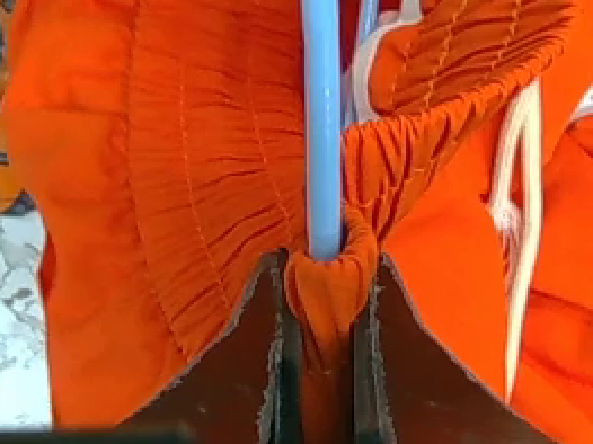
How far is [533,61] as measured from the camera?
140 millimetres

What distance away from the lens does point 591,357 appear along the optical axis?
0.28 metres

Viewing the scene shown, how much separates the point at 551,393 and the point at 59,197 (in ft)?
0.53

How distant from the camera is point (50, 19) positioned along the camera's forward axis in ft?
0.76

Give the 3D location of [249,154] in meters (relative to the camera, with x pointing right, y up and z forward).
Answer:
(-0.011, 0.016, 0.209)

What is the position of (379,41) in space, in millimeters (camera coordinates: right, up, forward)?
(17, 36, 174)

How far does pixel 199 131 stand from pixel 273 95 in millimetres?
25

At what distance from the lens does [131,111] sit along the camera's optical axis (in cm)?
22.1

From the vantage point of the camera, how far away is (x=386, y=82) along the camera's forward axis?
170 millimetres

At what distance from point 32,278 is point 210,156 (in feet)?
0.55

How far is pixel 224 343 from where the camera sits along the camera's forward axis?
0.10 m

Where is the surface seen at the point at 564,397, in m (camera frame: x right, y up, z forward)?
(0.086, -0.056, 0.282)

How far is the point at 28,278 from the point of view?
35.2cm

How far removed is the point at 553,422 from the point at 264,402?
21.0 centimetres

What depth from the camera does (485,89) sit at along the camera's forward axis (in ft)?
0.47

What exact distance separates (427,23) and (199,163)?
0.218 ft

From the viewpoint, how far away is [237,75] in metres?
0.23
